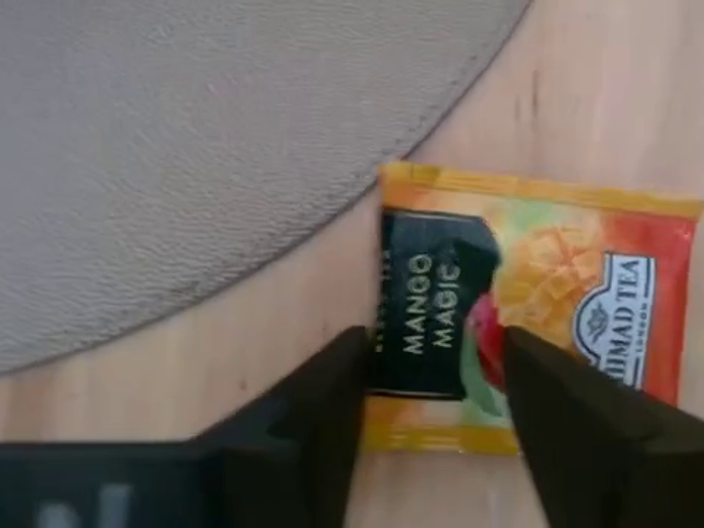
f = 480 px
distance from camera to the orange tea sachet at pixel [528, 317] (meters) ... 0.091
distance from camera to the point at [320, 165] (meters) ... 0.094
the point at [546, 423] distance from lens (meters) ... 0.079
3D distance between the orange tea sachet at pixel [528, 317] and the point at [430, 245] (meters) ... 0.024
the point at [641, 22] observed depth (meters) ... 0.097
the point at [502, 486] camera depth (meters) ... 0.095
